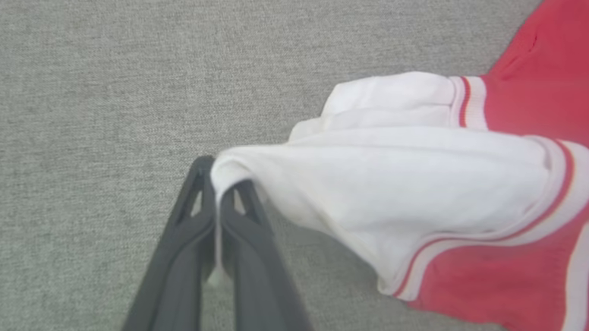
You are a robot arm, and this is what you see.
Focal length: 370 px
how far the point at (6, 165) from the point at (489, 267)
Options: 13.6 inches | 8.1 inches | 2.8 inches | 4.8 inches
8.1 inches
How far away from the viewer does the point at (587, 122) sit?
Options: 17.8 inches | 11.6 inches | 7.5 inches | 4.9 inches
7.5 inches
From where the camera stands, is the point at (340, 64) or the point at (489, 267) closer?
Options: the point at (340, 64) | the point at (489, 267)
the point at (489, 267)
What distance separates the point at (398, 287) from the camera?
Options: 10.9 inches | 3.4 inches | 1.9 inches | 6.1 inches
6.1 inches
